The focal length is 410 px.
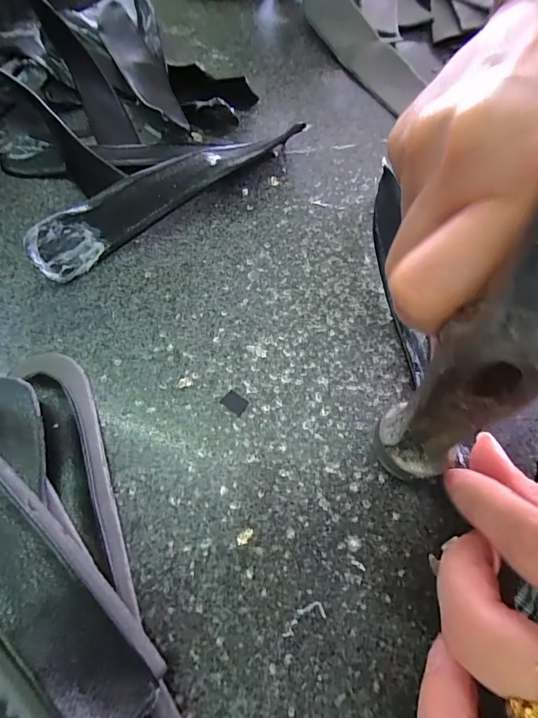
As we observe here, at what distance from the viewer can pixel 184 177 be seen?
0.214 metres

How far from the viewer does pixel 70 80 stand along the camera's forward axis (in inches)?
11.06

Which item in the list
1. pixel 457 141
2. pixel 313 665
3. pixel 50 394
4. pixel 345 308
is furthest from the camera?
pixel 345 308

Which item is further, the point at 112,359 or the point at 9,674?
the point at 112,359

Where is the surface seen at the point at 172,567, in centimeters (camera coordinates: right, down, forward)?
(-3.4, 7.3, 14.3)

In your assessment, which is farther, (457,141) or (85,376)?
(85,376)

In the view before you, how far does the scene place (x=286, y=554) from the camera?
0.145 metres

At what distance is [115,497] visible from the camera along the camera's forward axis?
154 mm

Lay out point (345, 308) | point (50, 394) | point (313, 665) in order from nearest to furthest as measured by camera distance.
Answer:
point (313, 665) < point (50, 394) < point (345, 308)

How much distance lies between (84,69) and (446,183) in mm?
280

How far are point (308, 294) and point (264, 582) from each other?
127 millimetres

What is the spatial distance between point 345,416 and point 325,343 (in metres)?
0.036

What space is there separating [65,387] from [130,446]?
3.9 centimetres

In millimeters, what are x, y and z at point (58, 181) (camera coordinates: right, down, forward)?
(-125, -105, 241)

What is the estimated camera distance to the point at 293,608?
0.450 feet

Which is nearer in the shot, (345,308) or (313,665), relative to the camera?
(313,665)

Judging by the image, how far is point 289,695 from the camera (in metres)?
0.126

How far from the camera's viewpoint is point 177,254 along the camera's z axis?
0.214 meters

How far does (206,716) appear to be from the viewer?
12.4 centimetres

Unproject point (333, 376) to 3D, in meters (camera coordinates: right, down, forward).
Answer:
(0.028, 0.008, 0.180)

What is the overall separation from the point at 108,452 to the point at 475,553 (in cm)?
13.4

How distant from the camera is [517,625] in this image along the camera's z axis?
9.8cm

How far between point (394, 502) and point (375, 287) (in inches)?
4.08
